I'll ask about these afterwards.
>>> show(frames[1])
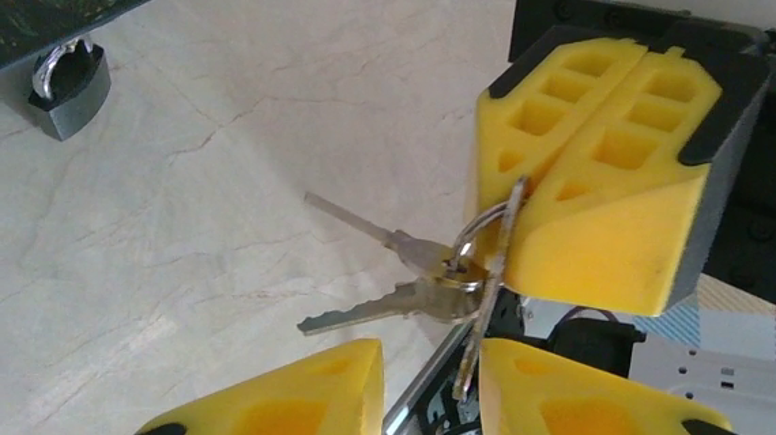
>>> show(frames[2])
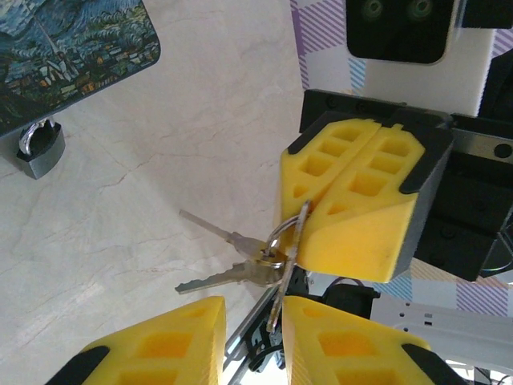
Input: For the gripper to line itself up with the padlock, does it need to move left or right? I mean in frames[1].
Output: Left
